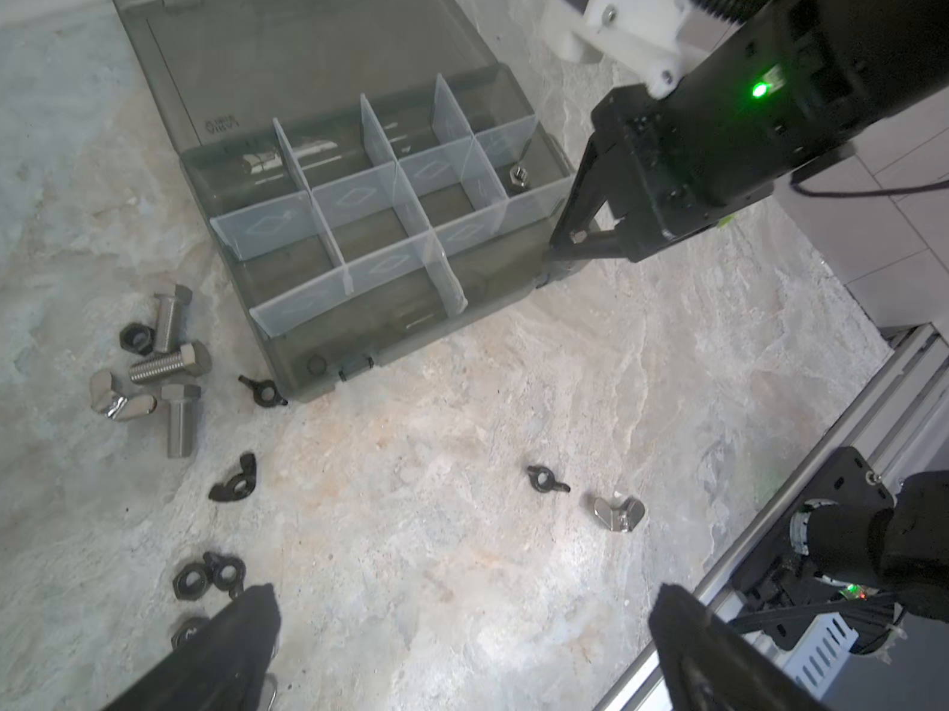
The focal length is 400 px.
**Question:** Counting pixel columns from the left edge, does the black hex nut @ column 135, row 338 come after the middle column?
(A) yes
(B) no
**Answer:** B

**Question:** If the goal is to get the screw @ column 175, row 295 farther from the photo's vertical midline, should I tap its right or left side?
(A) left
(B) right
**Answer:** B

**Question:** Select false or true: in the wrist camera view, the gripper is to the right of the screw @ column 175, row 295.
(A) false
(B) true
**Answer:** B

